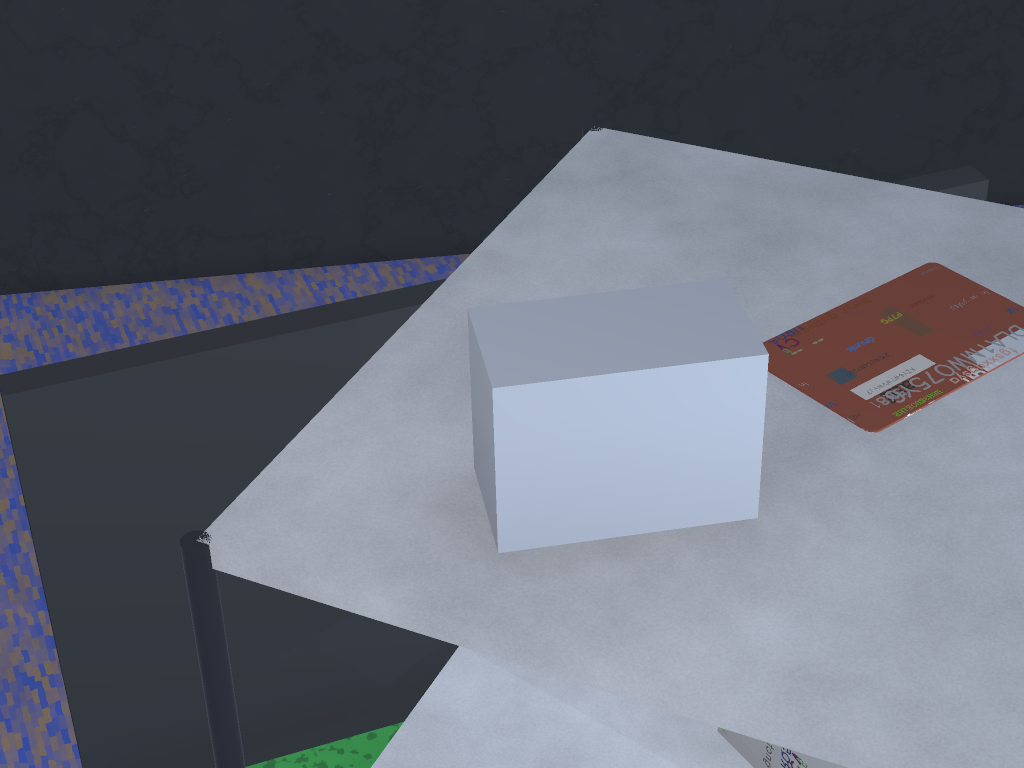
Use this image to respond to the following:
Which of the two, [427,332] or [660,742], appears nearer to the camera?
[427,332]

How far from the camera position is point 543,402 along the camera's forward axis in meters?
0.46

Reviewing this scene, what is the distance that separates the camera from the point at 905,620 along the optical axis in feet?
1.51

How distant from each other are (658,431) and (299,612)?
0.64 m

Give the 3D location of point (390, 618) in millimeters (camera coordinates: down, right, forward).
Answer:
(60, -31, 474)

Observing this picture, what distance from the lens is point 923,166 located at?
130.54 inches

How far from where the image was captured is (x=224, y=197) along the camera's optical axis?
10.372ft

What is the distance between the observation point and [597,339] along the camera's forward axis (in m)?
0.47

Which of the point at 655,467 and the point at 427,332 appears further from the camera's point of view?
the point at 427,332

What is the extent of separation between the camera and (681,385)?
466mm

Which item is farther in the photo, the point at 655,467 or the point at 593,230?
the point at 593,230

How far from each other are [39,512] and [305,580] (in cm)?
53.1

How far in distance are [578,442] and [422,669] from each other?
0.69 m

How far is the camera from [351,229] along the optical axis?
3.23 m

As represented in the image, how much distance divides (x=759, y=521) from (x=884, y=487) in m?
0.04

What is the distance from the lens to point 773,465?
514 mm

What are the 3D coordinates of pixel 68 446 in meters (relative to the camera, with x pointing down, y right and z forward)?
(0.033, -0.231, 0.960)
